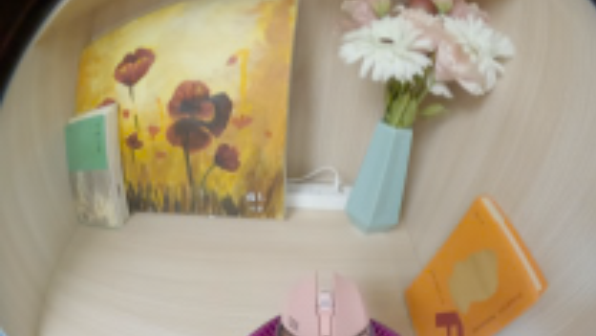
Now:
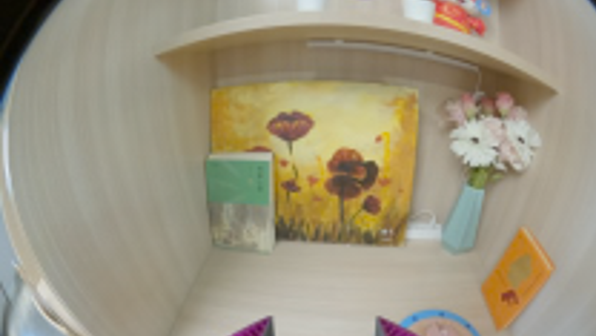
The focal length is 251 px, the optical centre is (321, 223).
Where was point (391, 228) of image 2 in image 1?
[259, 191]
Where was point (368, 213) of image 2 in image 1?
[223, 171]
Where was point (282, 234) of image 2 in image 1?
[134, 204]
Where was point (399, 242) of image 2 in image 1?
[276, 213]
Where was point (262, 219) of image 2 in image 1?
[104, 187]
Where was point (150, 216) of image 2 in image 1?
[7, 199]
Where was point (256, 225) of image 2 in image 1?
[101, 195]
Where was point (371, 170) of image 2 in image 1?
[221, 107]
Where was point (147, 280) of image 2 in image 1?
[9, 265]
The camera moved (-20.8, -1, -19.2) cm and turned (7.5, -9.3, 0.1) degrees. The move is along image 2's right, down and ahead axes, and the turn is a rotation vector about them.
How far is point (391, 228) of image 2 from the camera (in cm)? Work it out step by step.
Match in image 1: (259, 191)
Lens distortion: small
Without the rotation = (259, 191) rotated by (-7.5, 9.3, -0.1) degrees = (301, 225)
Parallax in x = 301 - 391 = -90 px
Pixels from centre = 301 - 321 = -20 px
Depth = (focal length * move right - pixels from centre * move ahead) / parallax = (251 * (-20.8) - (-20) * (-19.2)) / (-90) = (-5220.8 - 384) / (-90) = -5604.8 / (-90) = 62.3 cm
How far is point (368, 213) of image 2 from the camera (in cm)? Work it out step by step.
Match in image 1: (223, 171)
Lens distortion: too large to triangulate
Depth by eye ~ 60.7 cm
